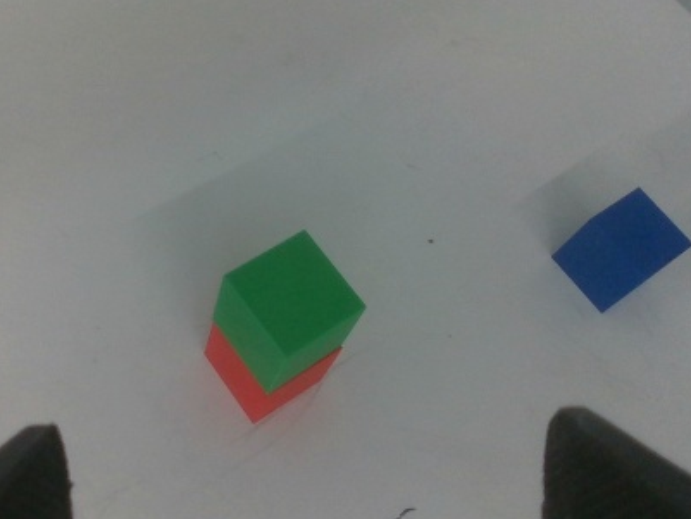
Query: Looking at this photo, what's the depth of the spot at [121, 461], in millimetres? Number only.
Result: 416
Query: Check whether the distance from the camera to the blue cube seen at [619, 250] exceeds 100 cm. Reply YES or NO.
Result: NO
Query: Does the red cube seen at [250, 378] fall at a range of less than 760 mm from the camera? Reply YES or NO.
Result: YES
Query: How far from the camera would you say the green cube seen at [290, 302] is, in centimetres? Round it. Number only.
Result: 35
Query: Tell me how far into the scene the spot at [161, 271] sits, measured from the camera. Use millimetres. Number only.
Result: 486
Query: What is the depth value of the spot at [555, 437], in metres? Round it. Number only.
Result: 0.11
